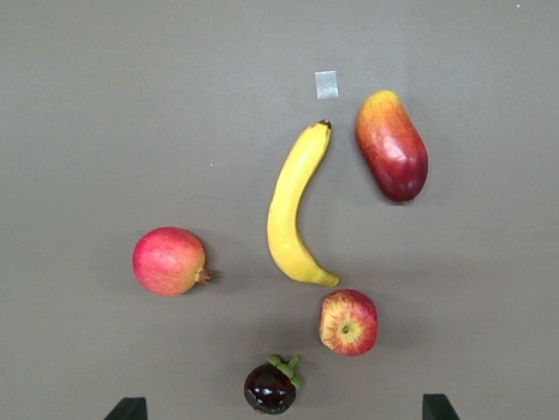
(1) If I crop the image to keep only what lies left of the gripper, will the red-yellow mango still be in the crop?
Solution: no
(2) Tap the red-yellow mango on its side nearest the dark mangosteen. Does it scoot right or left as the camera sees it?
Solution: right
(3) Suppose this picture is shown in a mirrored, selfie-style preview. Does the pomegranate appear on the left or right side of the dark mangosteen?
Solution: right
(4) If the image is split into two equal columns numbered 0 and 1 from the left, which holds the pomegranate, column 1 or column 0?
Solution: column 0
(5) To crop the dark mangosteen out of the photo while keeping the pomegranate, which edge should you trim from: bottom or top?
Solution: bottom
